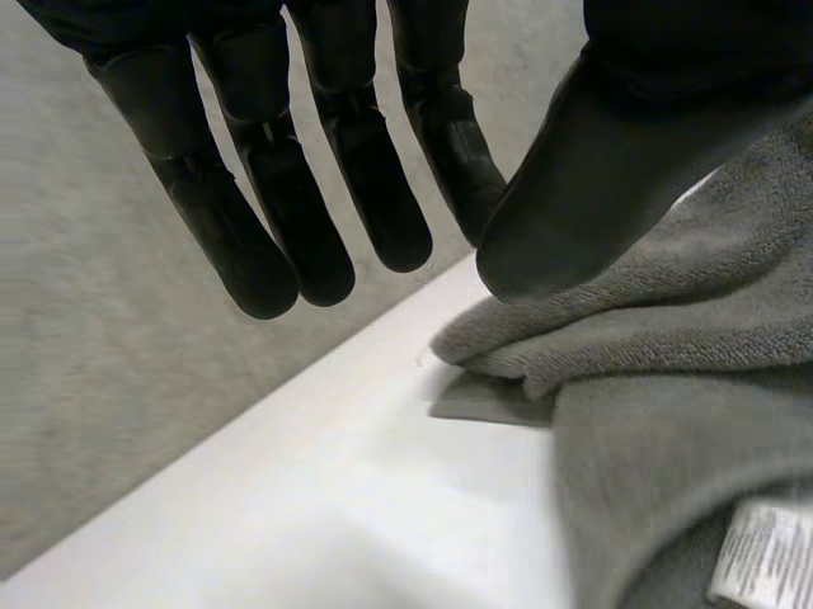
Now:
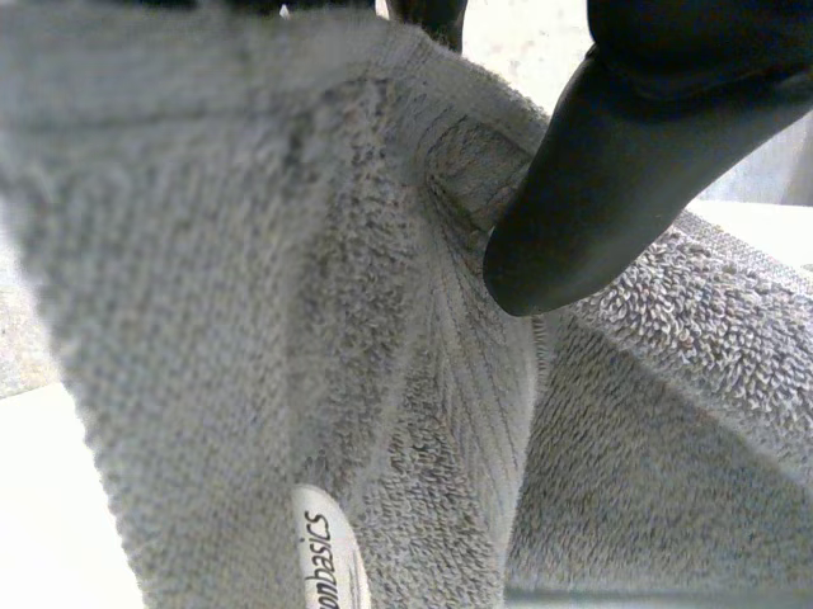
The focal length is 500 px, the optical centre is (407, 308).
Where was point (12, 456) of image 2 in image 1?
out of view
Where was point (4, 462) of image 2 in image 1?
out of view
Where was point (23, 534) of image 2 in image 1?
out of view
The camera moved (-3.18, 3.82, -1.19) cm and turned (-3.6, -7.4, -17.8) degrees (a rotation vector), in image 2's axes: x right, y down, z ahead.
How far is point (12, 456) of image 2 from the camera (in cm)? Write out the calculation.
In image 1: out of view, so can't triangulate
Depth by eye ≈ 40.6 cm
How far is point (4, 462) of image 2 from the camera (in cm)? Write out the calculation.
In image 1: out of view, so can't triangulate
Depth by eye ≈ 39.8 cm
